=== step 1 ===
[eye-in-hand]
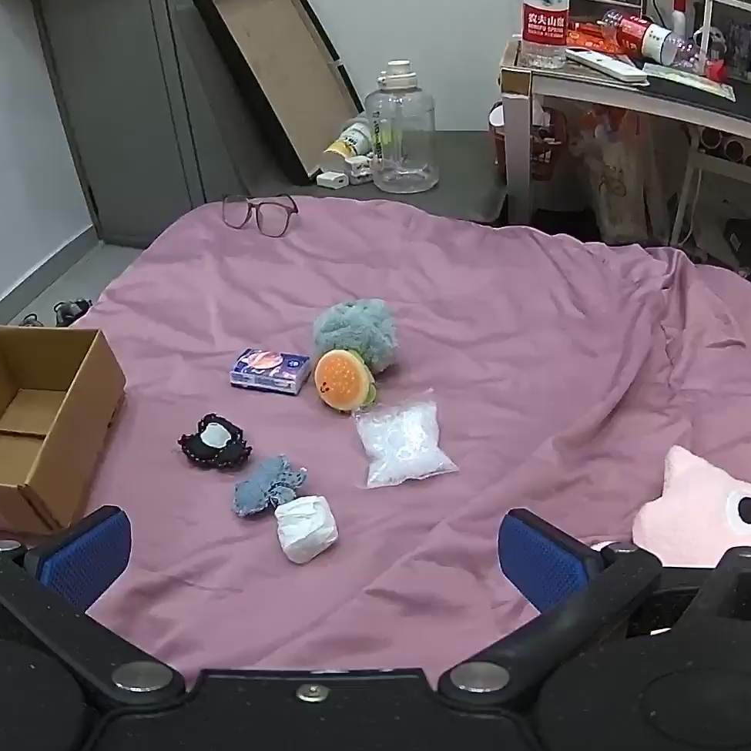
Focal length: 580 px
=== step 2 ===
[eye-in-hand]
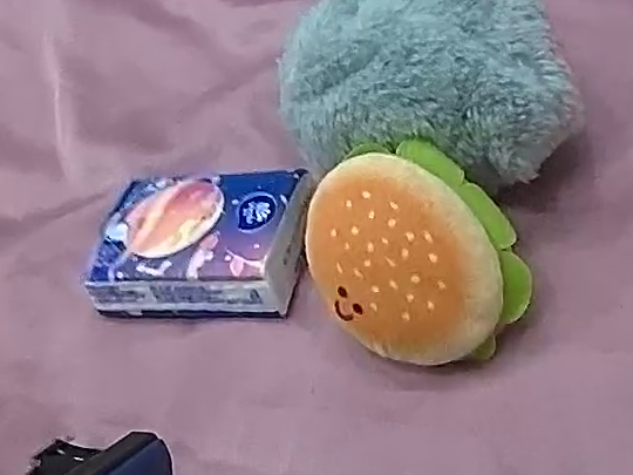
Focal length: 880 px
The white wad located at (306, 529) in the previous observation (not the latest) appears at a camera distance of 41.8 cm.
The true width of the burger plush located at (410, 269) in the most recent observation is 6.1 cm.
